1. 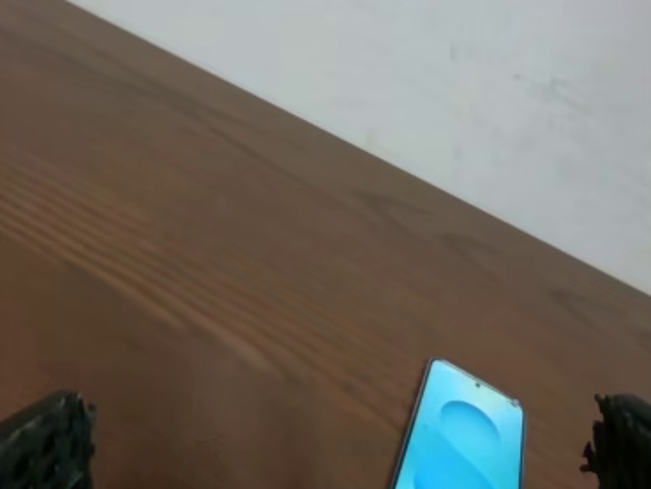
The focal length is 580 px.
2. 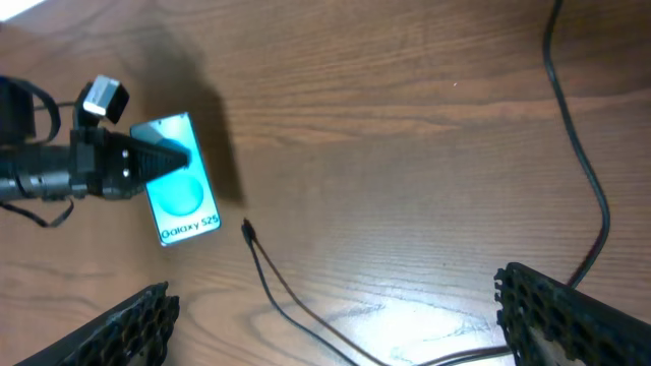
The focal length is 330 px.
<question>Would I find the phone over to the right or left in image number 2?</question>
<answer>left</answer>
